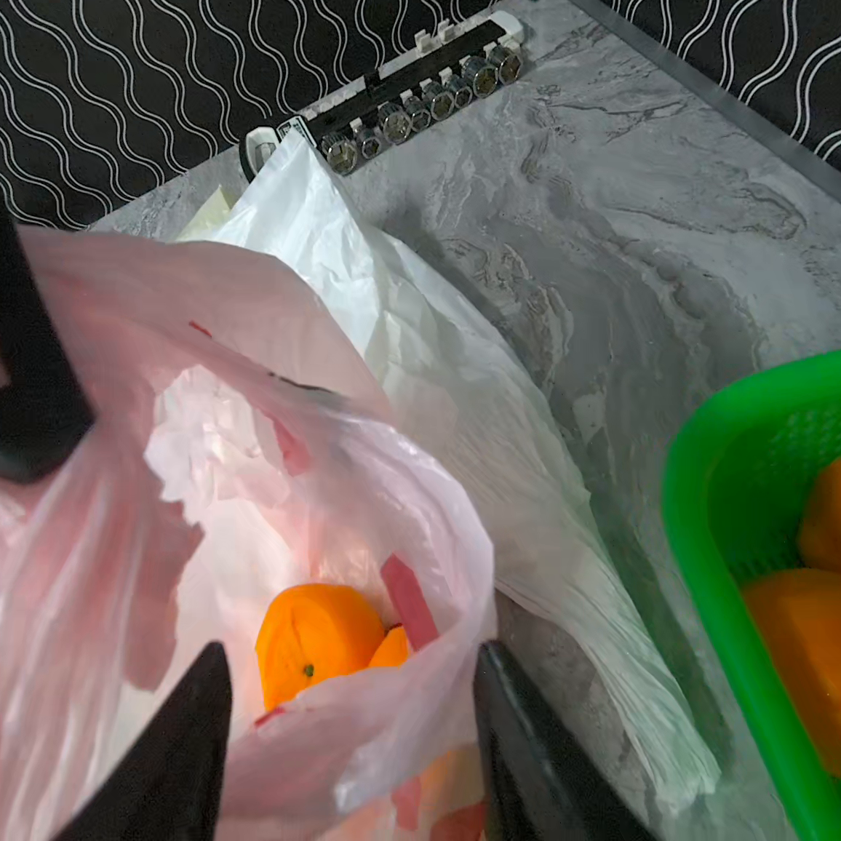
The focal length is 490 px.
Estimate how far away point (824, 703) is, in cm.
18.8
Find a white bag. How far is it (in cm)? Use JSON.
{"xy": [324, 245], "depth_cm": 36.4}
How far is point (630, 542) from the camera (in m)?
0.291
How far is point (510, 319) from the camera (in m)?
0.380
